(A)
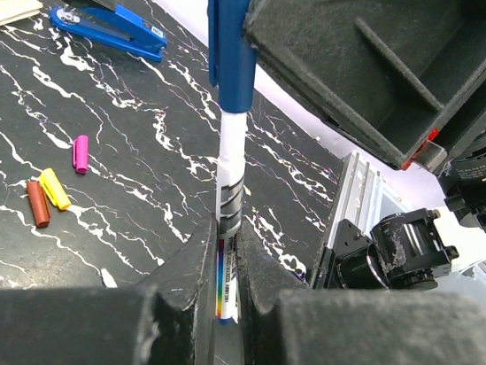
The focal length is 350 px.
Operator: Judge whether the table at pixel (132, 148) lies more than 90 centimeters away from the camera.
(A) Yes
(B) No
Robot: (B)
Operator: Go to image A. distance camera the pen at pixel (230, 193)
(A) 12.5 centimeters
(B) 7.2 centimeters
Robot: (A)
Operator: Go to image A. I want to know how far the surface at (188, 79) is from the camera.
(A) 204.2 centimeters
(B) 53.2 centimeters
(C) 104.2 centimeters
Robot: (B)
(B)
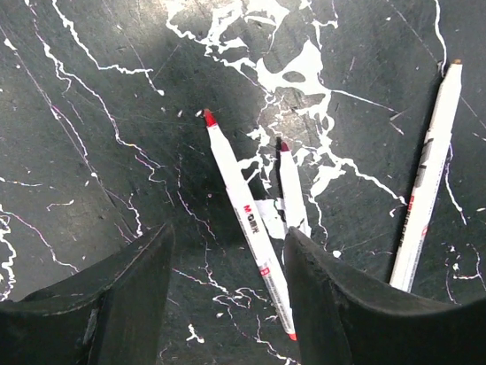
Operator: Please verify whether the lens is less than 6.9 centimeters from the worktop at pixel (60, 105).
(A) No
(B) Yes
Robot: (A)
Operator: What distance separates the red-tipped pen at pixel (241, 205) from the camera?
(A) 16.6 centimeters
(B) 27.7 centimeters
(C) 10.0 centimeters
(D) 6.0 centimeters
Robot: (A)
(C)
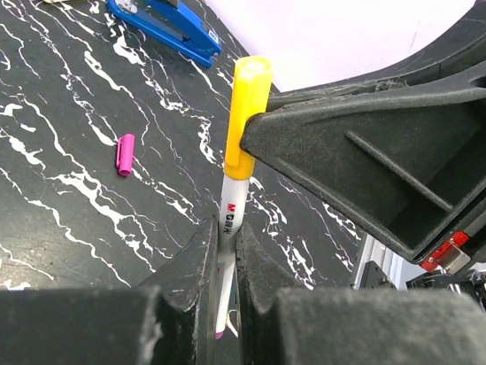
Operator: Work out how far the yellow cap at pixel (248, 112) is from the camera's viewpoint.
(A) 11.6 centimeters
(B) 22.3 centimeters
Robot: (A)
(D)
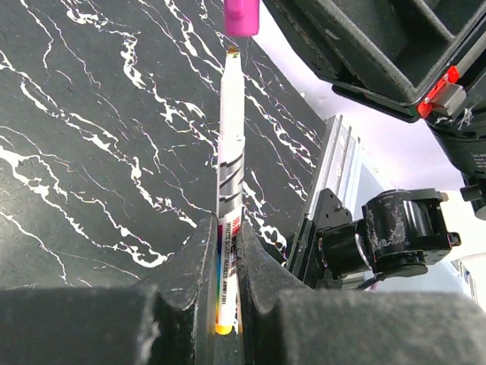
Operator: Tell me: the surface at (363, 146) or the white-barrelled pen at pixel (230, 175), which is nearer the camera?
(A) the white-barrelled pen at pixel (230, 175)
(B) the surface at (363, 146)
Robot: (A)
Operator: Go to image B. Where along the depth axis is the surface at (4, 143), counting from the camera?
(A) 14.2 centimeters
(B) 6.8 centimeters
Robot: (A)
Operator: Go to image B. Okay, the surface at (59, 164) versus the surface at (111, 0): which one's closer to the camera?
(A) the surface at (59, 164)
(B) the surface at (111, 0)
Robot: (B)
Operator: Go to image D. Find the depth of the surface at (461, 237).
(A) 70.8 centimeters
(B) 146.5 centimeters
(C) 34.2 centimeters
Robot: (C)
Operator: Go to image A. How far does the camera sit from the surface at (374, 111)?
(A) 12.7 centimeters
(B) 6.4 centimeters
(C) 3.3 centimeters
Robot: (A)
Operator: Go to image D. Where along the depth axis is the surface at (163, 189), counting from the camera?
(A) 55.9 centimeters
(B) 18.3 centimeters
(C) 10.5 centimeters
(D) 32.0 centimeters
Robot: (D)
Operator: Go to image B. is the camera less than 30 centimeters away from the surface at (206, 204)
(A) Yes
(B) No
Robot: (A)
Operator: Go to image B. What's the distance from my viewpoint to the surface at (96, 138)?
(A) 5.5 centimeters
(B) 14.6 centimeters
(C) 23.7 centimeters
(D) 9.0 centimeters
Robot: (B)
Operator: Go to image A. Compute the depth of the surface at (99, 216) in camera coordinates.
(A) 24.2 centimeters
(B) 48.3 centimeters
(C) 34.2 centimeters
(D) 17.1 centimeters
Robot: (C)
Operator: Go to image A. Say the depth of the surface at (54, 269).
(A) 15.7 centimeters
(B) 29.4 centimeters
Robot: (B)
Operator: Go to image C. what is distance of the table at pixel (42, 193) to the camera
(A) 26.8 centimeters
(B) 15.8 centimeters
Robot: (A)
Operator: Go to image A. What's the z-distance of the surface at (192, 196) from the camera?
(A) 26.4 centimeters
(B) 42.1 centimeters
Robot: (B)
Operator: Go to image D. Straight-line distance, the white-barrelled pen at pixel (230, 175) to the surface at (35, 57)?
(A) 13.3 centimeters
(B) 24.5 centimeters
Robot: (B)
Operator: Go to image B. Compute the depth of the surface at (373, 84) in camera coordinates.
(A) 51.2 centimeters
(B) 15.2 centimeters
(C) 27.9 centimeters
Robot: (B)
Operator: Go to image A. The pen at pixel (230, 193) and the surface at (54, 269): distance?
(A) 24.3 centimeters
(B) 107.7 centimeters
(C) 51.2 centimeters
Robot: (A)
